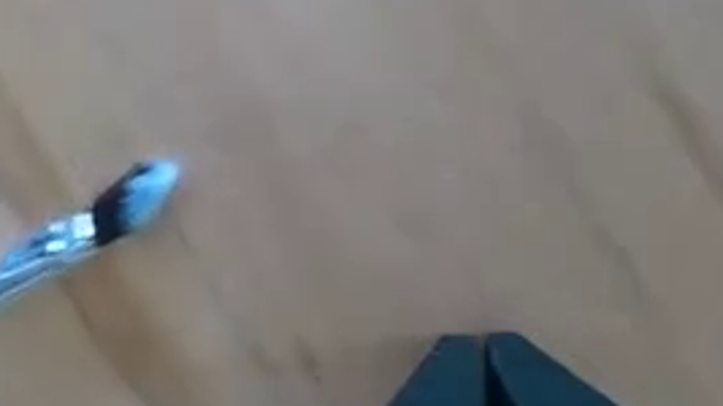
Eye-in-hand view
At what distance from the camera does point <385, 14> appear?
about 10 cm
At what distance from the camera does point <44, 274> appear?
about 12 cm
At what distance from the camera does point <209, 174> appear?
about 11 cm
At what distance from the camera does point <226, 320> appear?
about 11 cm
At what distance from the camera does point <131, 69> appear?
about 11 cm
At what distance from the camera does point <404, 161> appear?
about 10 cm
